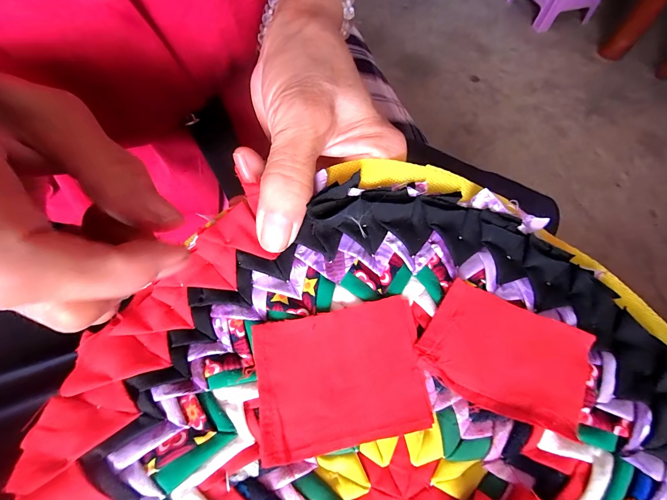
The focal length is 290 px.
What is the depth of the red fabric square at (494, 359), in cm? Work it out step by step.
Opposite edges: (426, 327), (586, 394)
Real size ~ 7.6 cm
Apparent size = sqrt((586 - 426)**2 + (394 - 327)**2) = 173 px
Distance = focal length * real size / apparent size = 290 * 7.6 / 173 = 12.7 cm
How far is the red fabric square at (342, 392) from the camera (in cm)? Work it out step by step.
Opposite edges: (258, 407), (422, 372)
Real size ~ 7.3 cm
Apparent size = sqrt((422 - 258)**2 + (407 - 372)**2) = 168 px
Distance = focal length * real size / apparent size = 290 * 7.3 / 168 = 12.6 cm
